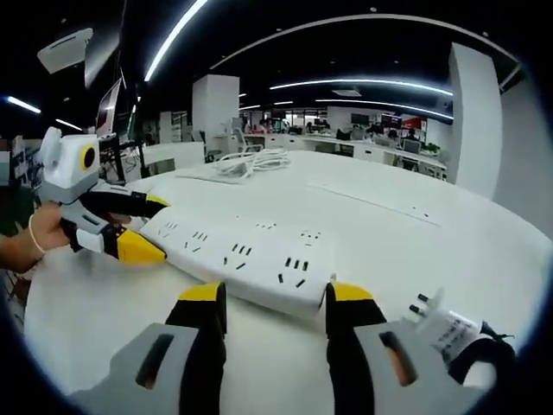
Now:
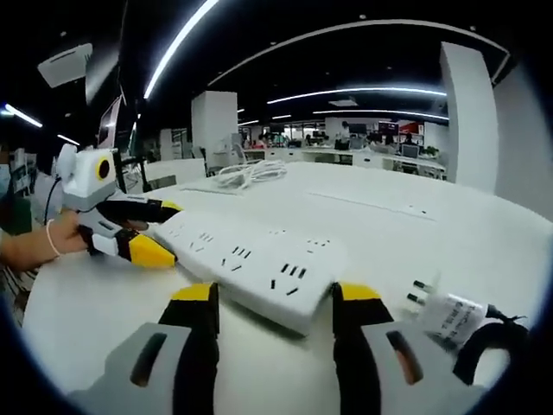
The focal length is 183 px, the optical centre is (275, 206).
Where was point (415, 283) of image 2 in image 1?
[419, 296]
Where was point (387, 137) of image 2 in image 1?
[389, 130]
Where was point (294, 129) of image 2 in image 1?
[295, 115]
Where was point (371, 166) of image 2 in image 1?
[373, 159]
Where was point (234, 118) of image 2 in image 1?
[235, 102]
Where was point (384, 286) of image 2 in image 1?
[384, 293]
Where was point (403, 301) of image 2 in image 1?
[405, 311]
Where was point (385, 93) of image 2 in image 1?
[390, 87]
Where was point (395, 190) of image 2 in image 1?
[397, 188]
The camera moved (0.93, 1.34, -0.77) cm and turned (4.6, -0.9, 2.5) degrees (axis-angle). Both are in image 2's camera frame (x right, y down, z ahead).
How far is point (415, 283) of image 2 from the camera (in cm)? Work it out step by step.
Match in image 1: (419, 296)
Lens distortion: too large to triangulate
Depth by eye ≈ 9.0 cm
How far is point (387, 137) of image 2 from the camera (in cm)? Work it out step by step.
Match in image 1: (389, 130)
Lens distortion: too large to triangulate
Depth by eye ≈ 422.6 cm
